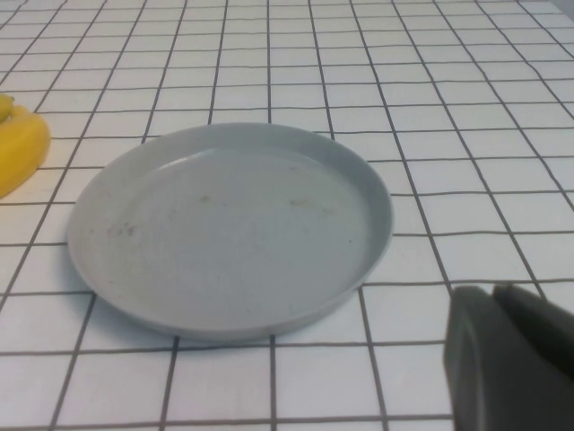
Weighing the grey plate at pixel (229, 224) against pixel (248, 388) for camera distance, the nearer is pixel (248, 388).
The camera is separated from pixel (84, 60) by 52.9 centimeters.
The image puts pixel (119, 145) at a depth of 41.8 centimeters.
In the depth comparison of pixel (460, 217) and pixel (169, 392), the closer one is pixel (169, 392).
The distance between the lens and pixel (163, 317) is 28.8 centimeters.
Seen from the camera, pixel (329, 162) lies at a depth of 38.5 centimeters.
